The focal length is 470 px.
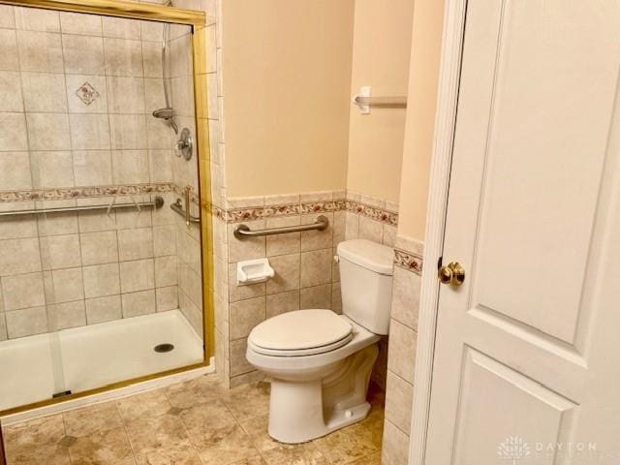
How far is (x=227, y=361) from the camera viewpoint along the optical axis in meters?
2.37

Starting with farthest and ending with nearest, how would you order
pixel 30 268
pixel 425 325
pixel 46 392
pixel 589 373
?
1. pixel 30 268
2. pixel 46 392
3. pixel 425 325
4. pixel 589 373

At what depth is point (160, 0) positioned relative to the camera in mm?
2723

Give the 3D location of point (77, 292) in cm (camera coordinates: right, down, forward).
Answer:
(-139, 36, 278)

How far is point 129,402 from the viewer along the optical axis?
2256 mm

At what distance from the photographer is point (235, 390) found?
2.38 metres

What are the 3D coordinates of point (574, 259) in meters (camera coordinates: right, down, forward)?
(0.61, 0.06, 1.08)

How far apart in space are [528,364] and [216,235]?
1584mm

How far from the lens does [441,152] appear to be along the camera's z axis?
1372 mm

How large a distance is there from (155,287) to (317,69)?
1.67 m

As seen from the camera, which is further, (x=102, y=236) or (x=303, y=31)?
(x=102, y=236)

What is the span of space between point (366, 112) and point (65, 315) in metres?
2.09

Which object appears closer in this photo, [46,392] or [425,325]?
[425,325]

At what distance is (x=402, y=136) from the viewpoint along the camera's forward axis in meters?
2.05

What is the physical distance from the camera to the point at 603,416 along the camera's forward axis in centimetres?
107

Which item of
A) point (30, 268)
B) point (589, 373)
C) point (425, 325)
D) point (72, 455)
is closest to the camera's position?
point (589, 373)

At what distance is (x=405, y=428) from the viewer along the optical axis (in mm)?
1688

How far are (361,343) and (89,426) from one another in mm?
1267

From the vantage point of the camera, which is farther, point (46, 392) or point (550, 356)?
point (46, 392)

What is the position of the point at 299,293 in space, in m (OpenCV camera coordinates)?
(-0.05, 0.32, 2.48)

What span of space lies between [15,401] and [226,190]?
54.3 inches

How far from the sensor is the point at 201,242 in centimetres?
250

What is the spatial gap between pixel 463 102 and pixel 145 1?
7.32 ft
